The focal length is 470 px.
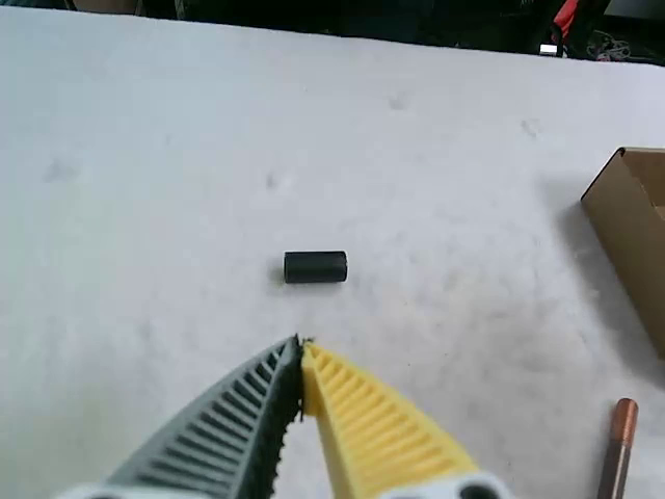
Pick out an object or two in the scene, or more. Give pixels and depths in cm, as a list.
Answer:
- short black cylindrical sleeve (316,266): 26.8 cm

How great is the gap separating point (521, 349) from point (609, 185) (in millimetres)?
139

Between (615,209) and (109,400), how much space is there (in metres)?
0.32

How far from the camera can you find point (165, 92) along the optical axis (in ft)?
1.26

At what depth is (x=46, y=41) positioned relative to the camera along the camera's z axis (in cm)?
41.9

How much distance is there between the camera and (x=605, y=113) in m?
0.42

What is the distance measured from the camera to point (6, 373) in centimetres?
23.2

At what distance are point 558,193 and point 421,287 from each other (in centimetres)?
14.4

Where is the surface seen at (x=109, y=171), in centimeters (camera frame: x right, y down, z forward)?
(-15.5, -5.6, 32.4)

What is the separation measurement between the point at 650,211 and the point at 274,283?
0.23 meters

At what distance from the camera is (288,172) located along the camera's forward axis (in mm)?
337

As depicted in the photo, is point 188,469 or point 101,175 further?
point 101,175

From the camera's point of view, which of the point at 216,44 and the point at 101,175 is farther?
the point at 216,44

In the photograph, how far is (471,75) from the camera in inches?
17.28

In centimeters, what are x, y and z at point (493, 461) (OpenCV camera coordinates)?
(7.6, 10.0, 22.4)

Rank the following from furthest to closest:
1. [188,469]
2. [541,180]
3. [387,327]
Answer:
[541,180] > [387,327] > [188,469]

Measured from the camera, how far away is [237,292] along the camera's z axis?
27.1cm

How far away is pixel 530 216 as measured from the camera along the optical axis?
32.9 centimetres
